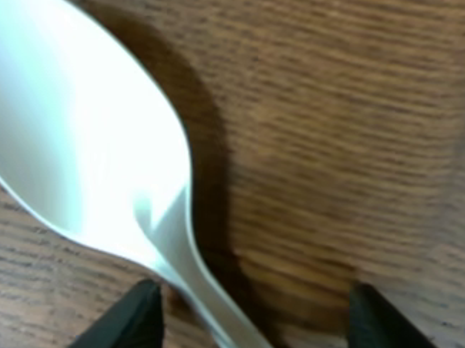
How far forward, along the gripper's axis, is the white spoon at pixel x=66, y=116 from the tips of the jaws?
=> 1.5 centimeters
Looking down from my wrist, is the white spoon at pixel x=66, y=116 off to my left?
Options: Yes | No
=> Yes
